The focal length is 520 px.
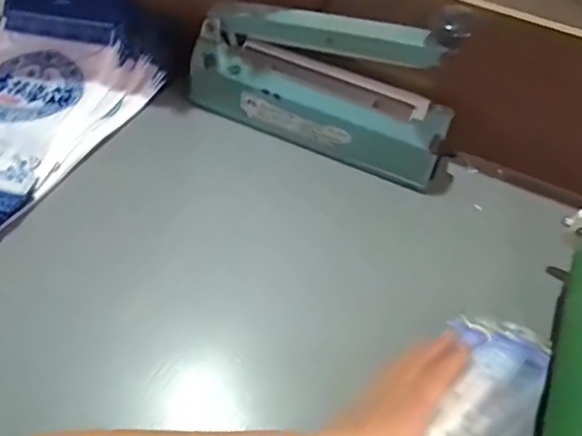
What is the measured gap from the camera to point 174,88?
0.629 metres

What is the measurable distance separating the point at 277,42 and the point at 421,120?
0.176 m

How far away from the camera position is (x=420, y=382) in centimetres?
40.4

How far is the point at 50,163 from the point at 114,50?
175 mm

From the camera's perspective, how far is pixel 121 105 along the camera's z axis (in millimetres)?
621

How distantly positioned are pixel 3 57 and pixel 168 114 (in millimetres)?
224

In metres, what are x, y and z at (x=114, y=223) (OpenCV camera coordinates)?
(-0.233, 0.007, 0.672)

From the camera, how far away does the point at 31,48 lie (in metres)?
0.647

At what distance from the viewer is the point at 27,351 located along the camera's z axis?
66.4 cm

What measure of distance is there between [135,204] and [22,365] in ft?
0.849

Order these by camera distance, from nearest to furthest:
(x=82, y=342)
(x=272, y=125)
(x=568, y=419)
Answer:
1. (x=568, y=419)
2. (x=272, y=125)
3. (x=82, y=342)

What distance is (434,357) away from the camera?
42.4 cm

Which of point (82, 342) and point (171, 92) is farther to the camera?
point (82, 342)

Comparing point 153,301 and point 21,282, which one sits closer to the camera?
point 21,282

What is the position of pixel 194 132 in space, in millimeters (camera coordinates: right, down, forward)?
(-124, -110, 659)

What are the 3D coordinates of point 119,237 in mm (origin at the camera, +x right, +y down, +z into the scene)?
(-230, 27, 682)

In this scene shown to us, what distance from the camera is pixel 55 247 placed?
64.6 centimetres

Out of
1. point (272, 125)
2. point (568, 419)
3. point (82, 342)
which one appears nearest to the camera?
point (568, 419)

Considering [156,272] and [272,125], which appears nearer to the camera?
[272,125]

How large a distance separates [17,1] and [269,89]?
0.382m

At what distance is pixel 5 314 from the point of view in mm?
637

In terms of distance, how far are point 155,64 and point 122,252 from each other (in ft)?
0.824

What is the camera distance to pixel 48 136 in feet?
1.875
